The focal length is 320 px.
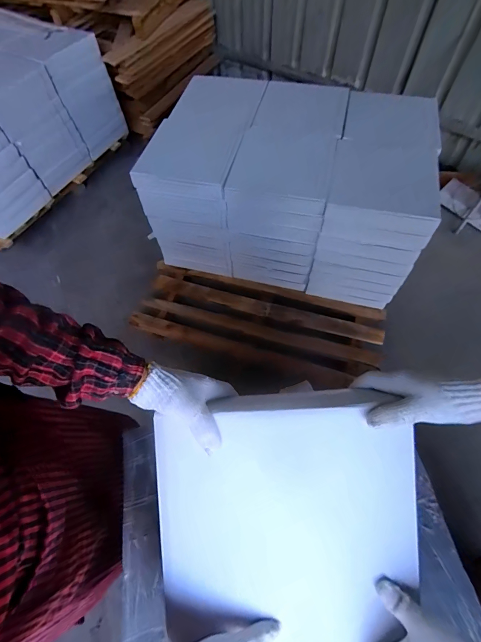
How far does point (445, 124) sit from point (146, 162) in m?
1.481

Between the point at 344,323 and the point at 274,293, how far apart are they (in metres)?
0.308

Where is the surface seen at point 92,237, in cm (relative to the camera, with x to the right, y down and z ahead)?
(-81.3, -46.0, 176.7)

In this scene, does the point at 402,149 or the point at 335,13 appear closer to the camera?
the point at 402,149

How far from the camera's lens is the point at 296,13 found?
1.592 meters

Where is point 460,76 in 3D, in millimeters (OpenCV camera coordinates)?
(997, -1109, 1461)

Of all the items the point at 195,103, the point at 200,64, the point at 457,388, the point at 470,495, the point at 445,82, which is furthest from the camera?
the point at 200,64

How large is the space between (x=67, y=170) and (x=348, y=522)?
74.77 inches

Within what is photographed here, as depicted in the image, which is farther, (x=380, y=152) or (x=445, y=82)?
(x=445, y=82)

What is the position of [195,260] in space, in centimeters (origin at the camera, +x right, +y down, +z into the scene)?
(-18.7, -25.3, 134.9)

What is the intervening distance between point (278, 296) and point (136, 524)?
99.9 centimetres

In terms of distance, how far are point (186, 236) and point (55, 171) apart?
91.5cm

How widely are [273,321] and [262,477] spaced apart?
2.918 feet

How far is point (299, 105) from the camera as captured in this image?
3.766ft

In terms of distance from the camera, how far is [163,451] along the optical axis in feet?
1.341

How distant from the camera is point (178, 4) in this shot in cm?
156.2

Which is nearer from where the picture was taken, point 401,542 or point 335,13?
point 401,542

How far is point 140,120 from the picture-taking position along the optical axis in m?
1.818

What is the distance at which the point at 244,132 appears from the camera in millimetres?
1100

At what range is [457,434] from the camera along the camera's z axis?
103.4cm

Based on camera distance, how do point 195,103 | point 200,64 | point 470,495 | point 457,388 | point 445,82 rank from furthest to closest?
1. point 200,64
2. point 445,82
3. point 195,103
4. point 470,495
5. point 457,388

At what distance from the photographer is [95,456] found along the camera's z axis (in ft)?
1.896

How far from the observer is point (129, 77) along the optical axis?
5.358 feet
